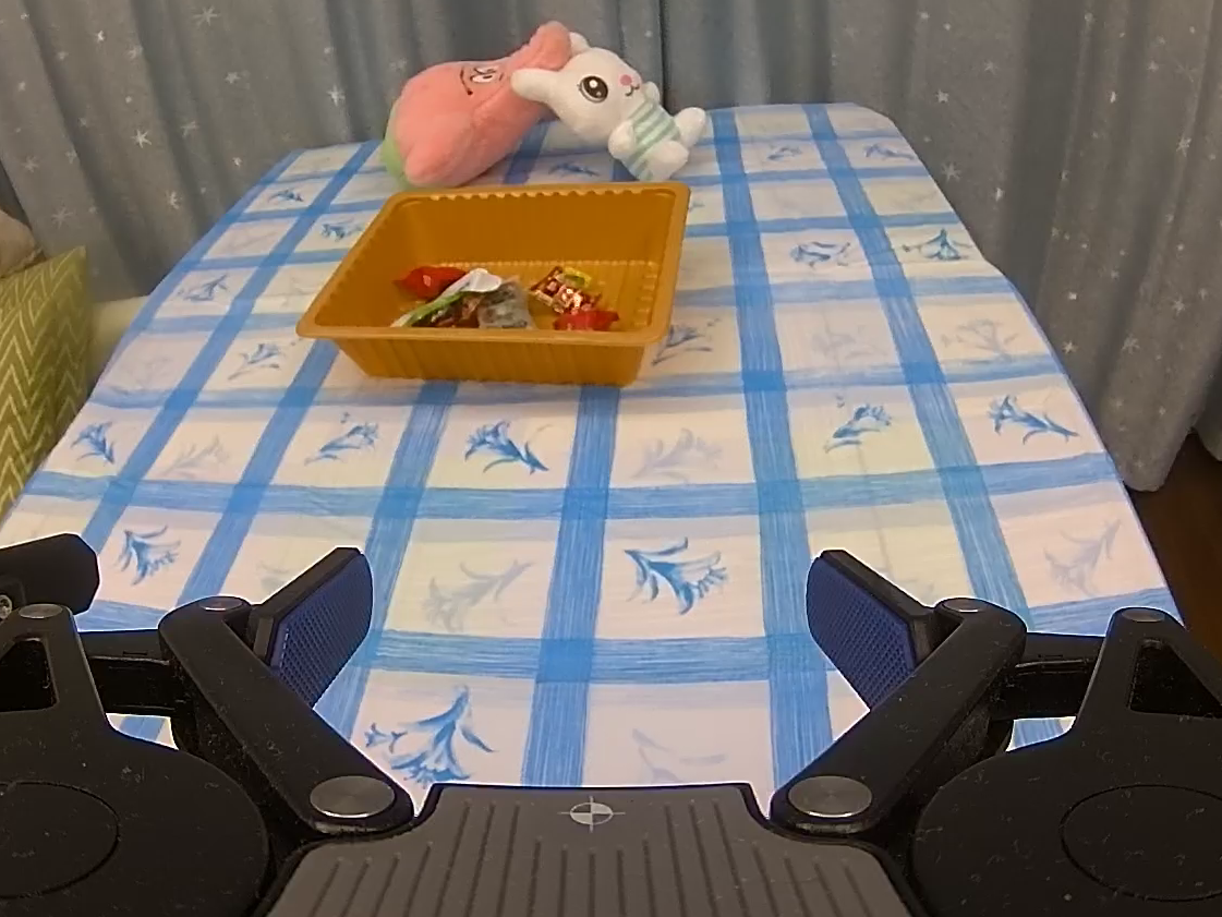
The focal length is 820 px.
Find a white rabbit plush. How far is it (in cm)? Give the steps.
Position in the image: (601, 96)
Edge pixels: (554, 70), (687, 155)
Apparent size = sqrt((687 - 554)^2 + (155 - 70)^2) = 158 px
True size ≈ 15.7 cm
Depth = focal length * true size / apparent size = 820 * 15.7 / 158 = 81.5 cm
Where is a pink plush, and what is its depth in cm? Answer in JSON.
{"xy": [456, 121], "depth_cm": 79.9}
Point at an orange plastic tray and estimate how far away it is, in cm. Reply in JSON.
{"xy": [613, 229], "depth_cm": 68.4}
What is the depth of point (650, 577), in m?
0.437
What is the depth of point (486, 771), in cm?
35.0
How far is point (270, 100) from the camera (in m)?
1.063
